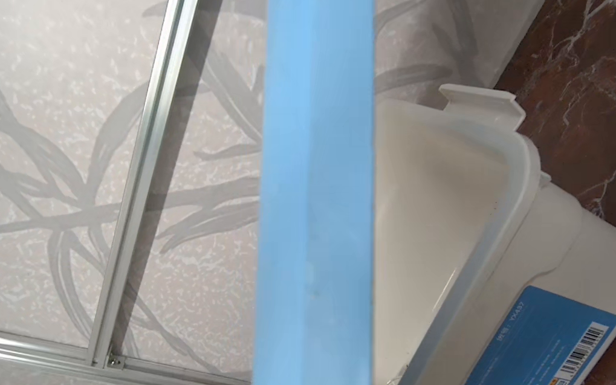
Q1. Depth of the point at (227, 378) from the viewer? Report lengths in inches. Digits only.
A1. 28.3

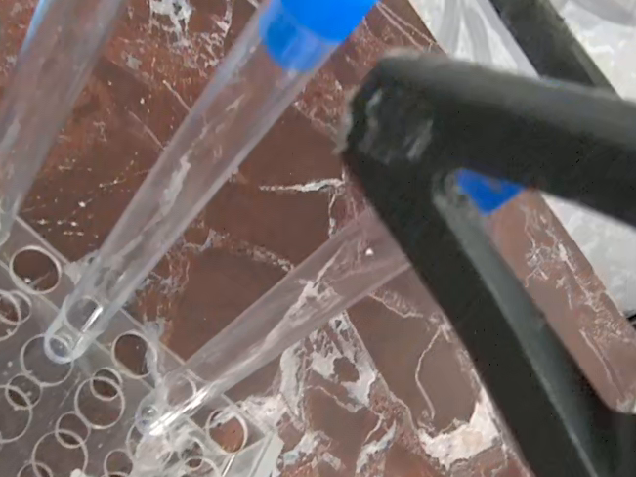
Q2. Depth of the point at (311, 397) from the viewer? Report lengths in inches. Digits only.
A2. 11.1

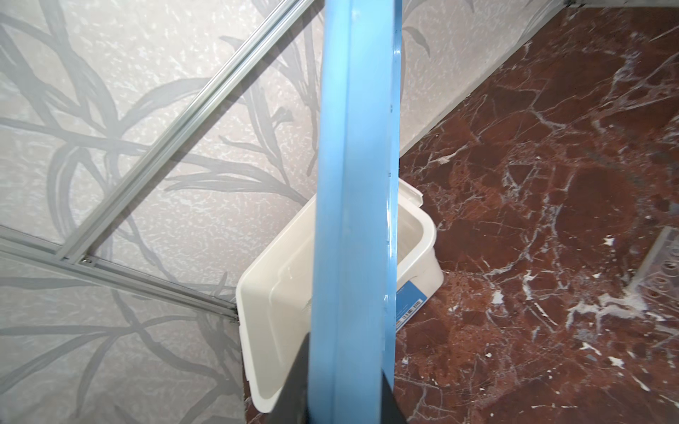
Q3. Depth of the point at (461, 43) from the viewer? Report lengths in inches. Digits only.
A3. 22.4

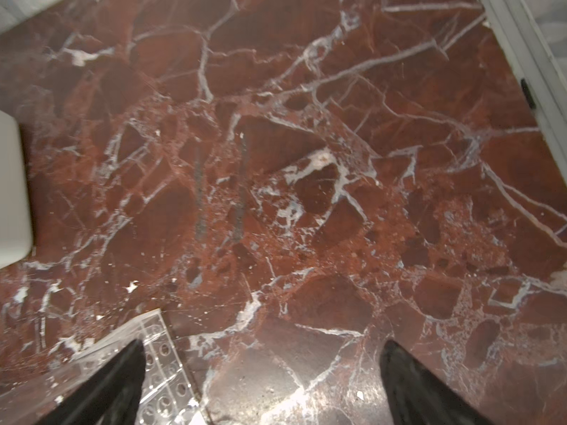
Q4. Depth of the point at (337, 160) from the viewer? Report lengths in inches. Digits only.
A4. 9.4

